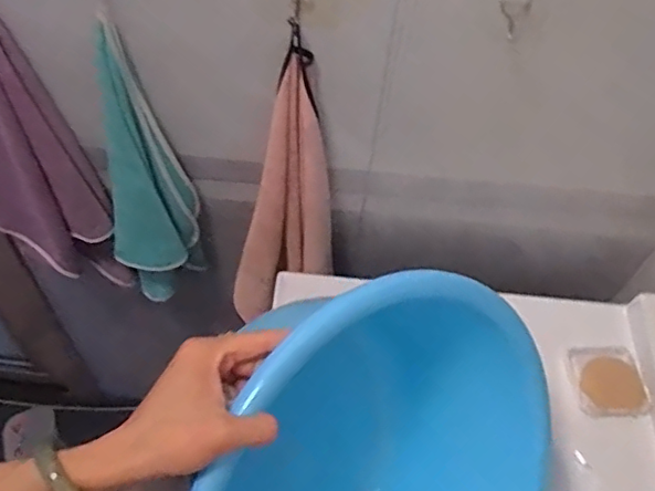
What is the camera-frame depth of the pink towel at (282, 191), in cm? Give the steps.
Edge pixels: (300, 61), (243, 320)
True span across the line of sight ≈ 33.8 cm
Span in pixels = √((300 − 243)² + (320 − 61)²) = 265 px
Focal length ≈ 630 px
Depth = focal length × true span / span in pixels = 630 × 33.8 / 265 = 80.4 cm
